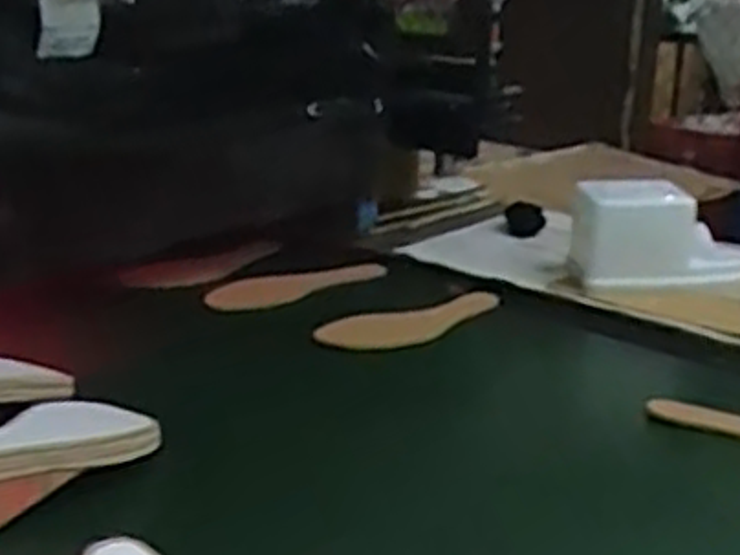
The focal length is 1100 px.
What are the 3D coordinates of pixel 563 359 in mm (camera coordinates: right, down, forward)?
(191, 82, 1099)

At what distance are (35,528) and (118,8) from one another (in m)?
0.493

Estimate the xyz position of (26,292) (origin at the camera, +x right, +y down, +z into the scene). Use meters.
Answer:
(-0.335, 0.014, 1.060)

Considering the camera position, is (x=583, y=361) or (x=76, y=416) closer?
(x=76, y=416)

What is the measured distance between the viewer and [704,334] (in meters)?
1.097

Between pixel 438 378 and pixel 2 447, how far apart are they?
0.481m

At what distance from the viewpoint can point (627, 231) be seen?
3.937ft

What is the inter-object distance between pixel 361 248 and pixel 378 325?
0.971ft

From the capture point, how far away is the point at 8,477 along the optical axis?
709 millimetres

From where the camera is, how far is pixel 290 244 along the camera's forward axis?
137.4 centimetres

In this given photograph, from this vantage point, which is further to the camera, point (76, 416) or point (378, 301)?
point (378, 301)

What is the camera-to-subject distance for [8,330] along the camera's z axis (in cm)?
106.7

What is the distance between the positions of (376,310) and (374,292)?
0.052m

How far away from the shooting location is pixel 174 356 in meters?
1.116

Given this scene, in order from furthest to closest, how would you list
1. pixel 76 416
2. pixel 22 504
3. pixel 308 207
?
pixel 308 207 > pixel 76 416 > pixel 22 504

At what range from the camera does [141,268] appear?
125.9 cm

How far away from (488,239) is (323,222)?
0.725 feet

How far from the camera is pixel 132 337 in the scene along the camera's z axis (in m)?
1.151

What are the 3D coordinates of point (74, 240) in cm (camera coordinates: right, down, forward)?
(-32.3, -4.0, 118.7)

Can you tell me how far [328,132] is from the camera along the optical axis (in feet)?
4.196

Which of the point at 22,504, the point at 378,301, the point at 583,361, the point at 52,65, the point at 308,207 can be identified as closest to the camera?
the point at 22,504

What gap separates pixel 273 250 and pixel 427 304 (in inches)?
10.09

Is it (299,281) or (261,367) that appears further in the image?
(299,281)
